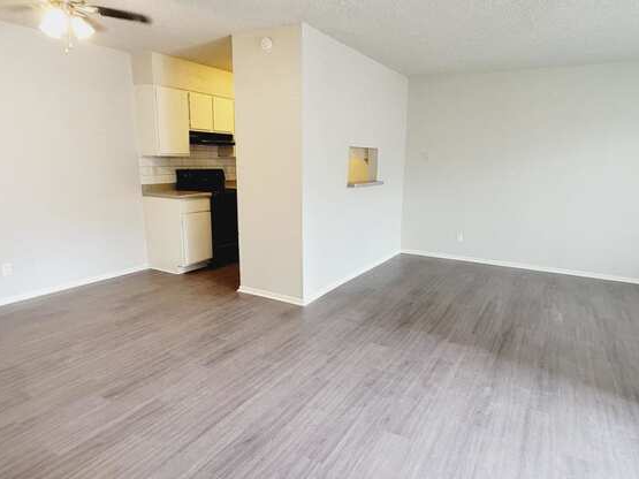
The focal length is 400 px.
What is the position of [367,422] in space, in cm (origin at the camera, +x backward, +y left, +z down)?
(-211, -26, 96)

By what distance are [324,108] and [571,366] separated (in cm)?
284

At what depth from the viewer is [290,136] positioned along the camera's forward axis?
351 centimetres

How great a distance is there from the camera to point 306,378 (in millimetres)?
2528

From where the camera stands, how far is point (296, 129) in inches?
136

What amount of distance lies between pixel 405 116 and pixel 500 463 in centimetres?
465

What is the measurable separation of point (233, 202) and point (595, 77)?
14.5 ft

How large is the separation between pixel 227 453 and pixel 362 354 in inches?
47.4

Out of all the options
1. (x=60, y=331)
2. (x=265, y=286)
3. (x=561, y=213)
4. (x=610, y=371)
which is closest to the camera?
(x=610, y=371)

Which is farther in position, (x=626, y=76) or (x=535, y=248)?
(x=535, y=248)

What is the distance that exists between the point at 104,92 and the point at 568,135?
17.0 ft

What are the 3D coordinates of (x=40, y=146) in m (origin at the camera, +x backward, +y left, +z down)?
(-3.86, 2.60, -0.87)

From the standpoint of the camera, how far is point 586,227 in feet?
15.3

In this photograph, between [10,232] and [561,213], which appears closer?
[10,232]

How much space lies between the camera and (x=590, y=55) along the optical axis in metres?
3.99

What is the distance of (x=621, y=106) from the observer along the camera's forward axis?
14.1 ft

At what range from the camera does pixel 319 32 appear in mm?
3475

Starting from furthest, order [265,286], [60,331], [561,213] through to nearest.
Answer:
[561,213]
[265,286]
[60,331]

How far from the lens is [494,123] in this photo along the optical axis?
16.4ft

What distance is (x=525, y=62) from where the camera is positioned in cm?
438

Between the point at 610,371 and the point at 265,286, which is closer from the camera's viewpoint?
the point at 610,371

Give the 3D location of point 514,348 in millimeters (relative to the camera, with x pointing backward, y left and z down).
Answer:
(-2920, -1436, 802)

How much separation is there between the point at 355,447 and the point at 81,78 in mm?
4231
